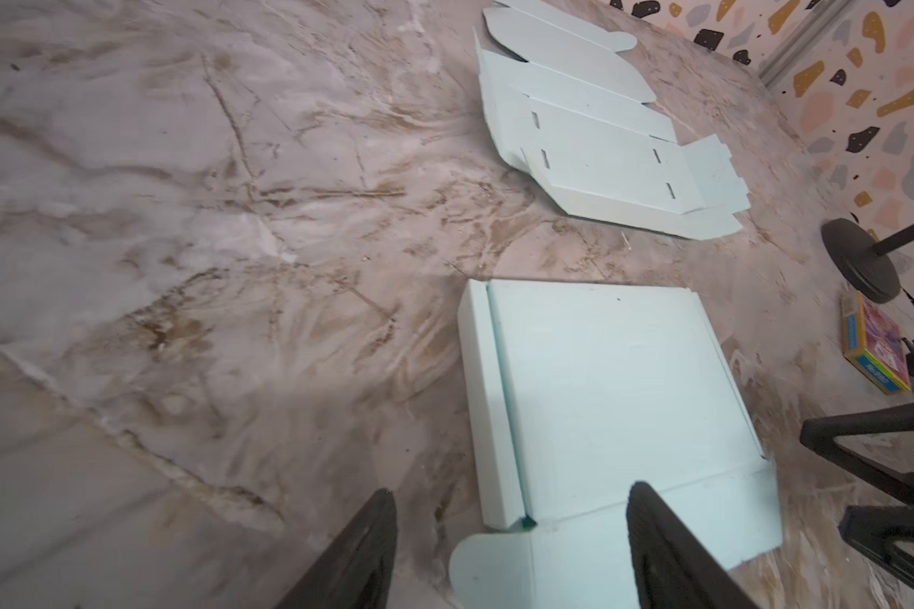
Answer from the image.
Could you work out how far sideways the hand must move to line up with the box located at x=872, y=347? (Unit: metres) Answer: 0.358 to the right
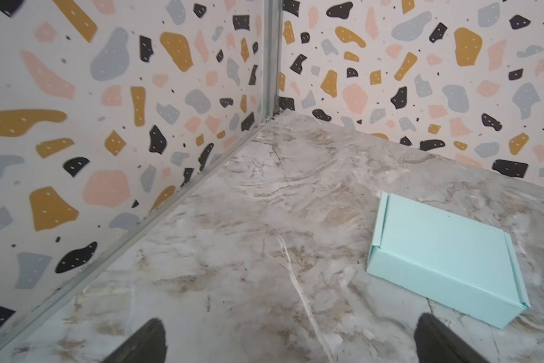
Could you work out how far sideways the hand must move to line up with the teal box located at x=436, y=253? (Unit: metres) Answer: 0.169 to the right
